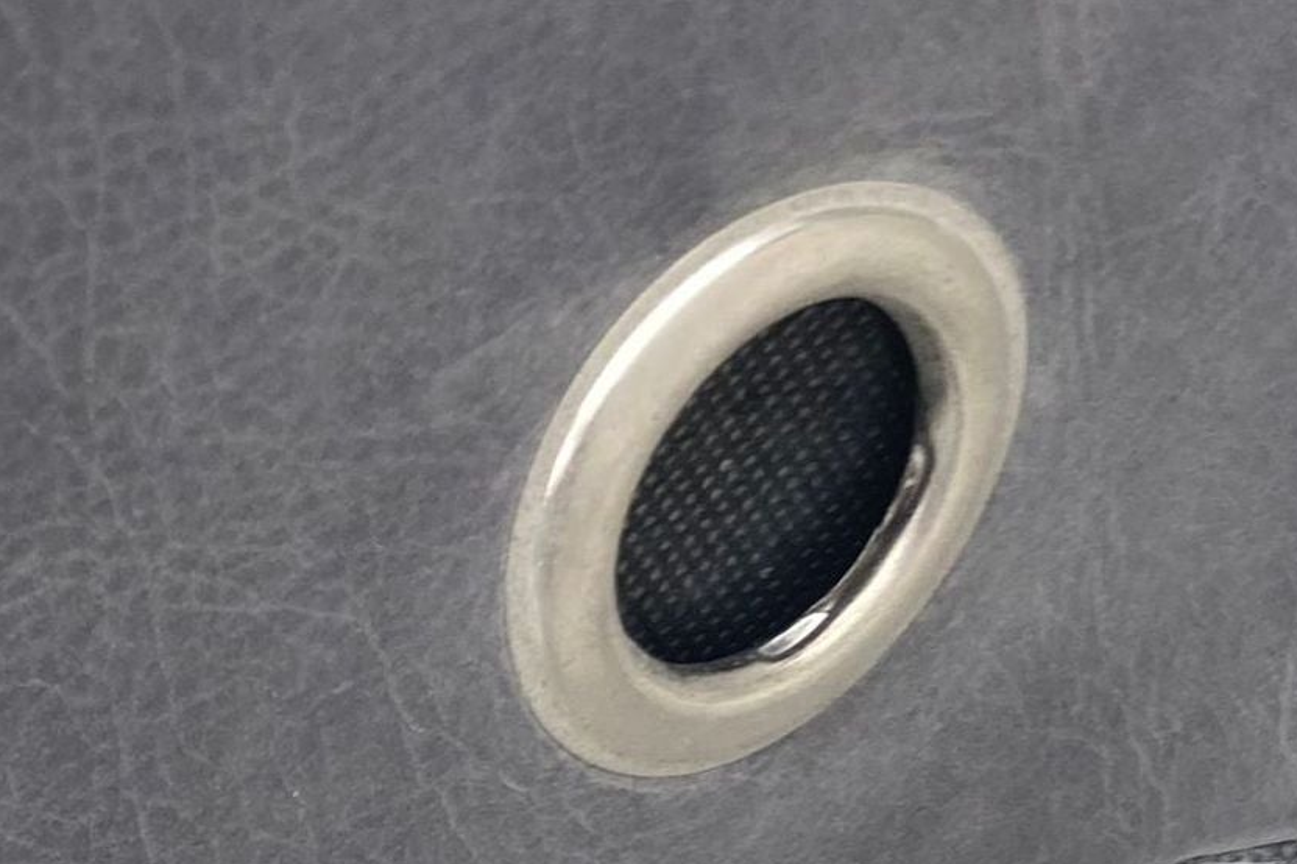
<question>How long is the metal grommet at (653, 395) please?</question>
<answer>The estimate for the length of the metal grommet at (653, 395) is 37 millimetres.</answer>
